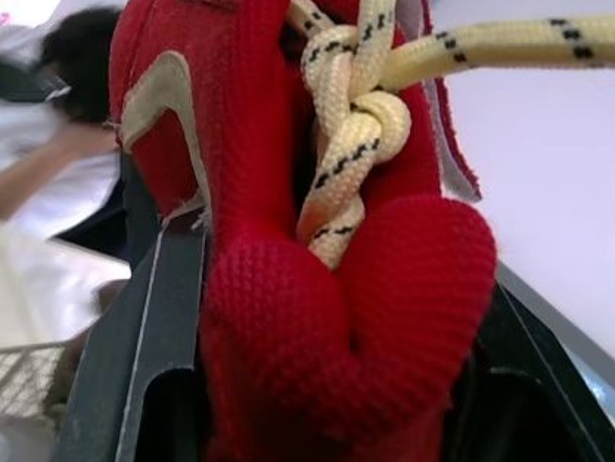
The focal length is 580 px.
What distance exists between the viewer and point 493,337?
2.80 inches

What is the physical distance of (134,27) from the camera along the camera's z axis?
4.58 inches

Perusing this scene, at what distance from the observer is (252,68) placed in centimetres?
6.9

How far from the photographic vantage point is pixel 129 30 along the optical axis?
4.74 inches

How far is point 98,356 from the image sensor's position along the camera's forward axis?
0.06m

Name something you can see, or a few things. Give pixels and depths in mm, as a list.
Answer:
- red knit shoe (224, 45): 71 mm

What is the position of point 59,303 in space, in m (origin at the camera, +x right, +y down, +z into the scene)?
(-0.298, 0.087, 0.670)

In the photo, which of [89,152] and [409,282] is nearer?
[409,282]

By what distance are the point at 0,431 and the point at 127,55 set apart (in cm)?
20.3

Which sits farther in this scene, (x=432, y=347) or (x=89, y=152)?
(x=89, y=152)

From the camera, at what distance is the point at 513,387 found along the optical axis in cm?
6.8

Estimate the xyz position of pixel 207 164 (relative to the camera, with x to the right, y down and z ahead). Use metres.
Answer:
(-0.013, -0.008, 0.072)

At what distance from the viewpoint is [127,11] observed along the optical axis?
12.8cm

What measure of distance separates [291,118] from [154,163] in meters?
0.04

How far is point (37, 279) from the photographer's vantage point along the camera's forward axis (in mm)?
683
